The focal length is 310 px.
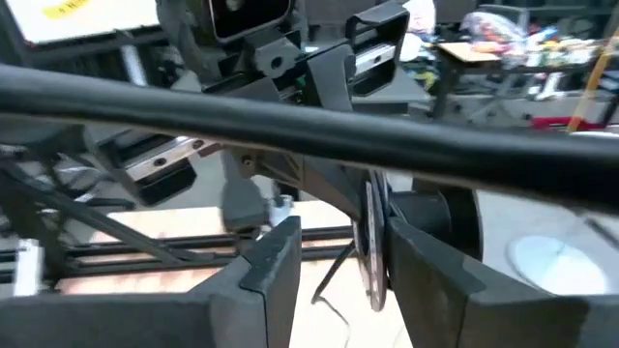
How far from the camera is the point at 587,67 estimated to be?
1868 millimetres

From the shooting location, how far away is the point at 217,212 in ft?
2.426

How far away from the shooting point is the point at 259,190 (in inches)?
21.58

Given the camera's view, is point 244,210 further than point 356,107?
No

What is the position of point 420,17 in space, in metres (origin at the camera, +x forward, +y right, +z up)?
(2.687, 0.906, 1.360)

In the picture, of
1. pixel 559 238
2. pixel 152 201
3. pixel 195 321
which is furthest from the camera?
pixel 559 238

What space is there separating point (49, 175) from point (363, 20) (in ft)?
7.016

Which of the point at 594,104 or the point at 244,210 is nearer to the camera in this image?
the point at 244,210

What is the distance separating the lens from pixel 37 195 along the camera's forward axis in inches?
19.30

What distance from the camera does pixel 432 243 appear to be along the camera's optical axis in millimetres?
82

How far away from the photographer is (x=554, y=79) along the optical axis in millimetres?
3307

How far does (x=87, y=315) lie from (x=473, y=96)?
12.160ft

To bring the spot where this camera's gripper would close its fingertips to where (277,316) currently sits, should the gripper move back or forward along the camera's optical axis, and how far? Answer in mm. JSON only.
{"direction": "back", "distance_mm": 40}

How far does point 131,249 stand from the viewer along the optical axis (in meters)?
0.629

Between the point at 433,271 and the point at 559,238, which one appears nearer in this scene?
the point at 433,271

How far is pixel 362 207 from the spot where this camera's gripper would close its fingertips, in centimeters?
2.4

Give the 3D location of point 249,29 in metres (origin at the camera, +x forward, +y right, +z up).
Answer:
(0.147, -0.032, 0.069)

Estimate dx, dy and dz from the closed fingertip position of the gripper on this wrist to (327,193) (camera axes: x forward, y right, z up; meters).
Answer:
(0.031, -0.005, 0.010)

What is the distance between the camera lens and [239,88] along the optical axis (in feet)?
0.447

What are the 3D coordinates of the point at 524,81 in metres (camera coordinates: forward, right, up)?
(2.752, 1.861, 0.828)

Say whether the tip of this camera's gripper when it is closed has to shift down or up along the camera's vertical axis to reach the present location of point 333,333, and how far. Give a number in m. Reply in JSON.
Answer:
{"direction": "down", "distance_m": 0.235}

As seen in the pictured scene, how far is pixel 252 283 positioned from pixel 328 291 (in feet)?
1.753

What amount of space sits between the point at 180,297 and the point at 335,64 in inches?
5.45

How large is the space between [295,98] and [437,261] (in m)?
0.122

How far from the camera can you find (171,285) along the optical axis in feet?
1.897

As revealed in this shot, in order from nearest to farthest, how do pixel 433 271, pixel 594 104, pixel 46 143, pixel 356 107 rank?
pixel 433 271
pixel 356 107
pixel 46 143
pixel 594 104

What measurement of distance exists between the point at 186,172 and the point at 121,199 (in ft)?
6.863
